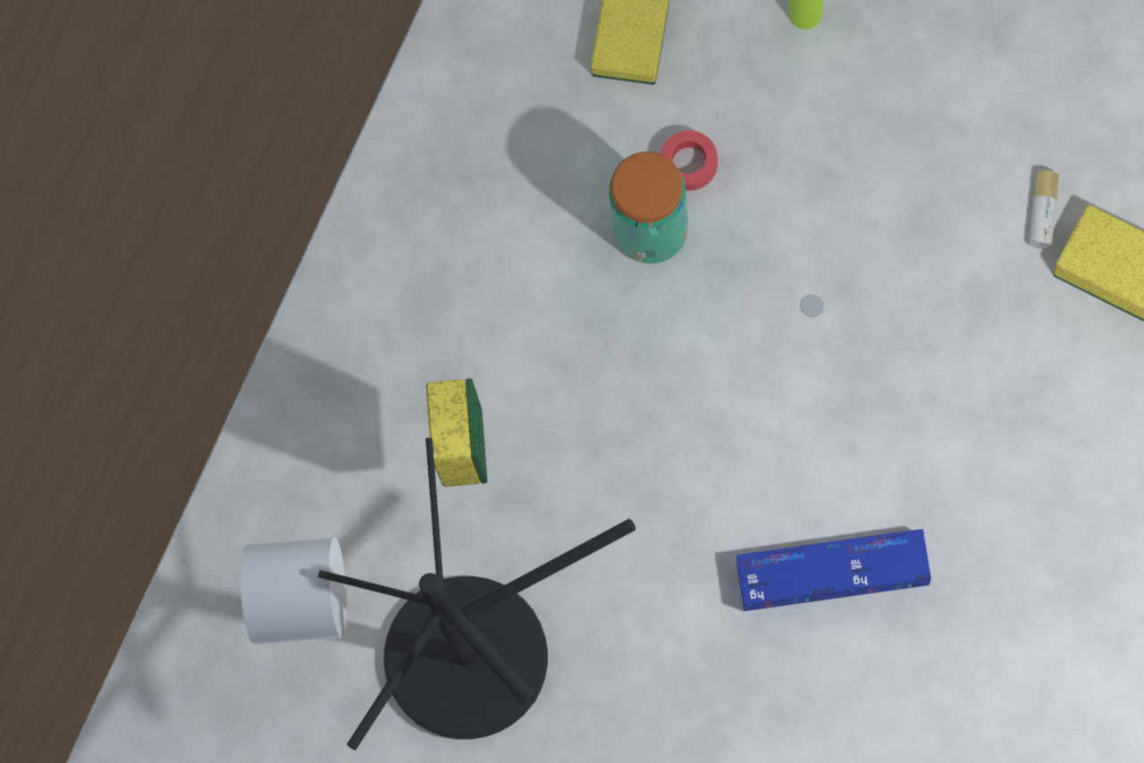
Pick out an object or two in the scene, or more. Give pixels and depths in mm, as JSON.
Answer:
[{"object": "coin", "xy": [811, 306], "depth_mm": 3105}]

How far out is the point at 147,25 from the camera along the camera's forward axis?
13.011 feet

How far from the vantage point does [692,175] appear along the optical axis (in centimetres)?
312.6

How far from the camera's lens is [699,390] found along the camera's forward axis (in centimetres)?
309.3

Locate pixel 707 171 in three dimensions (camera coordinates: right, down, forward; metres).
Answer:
(0.127, -0.196, 3.126)

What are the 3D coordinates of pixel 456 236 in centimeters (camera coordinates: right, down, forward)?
(-10.9, -13.6, 314.3)

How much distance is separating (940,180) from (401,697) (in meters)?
0.696

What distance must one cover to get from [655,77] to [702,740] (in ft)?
2.064

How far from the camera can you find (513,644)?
3.028 meters

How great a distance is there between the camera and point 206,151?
392.2 centimetres

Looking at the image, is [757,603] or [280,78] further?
[280,78]

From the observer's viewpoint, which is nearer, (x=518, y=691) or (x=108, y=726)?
(x=518, y=691)

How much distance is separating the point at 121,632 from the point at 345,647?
793mm

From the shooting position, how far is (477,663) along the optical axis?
3.025 meters

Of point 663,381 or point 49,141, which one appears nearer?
point 663,381

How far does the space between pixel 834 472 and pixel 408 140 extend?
0.514m

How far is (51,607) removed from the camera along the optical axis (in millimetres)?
3793

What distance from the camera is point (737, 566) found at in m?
3.024
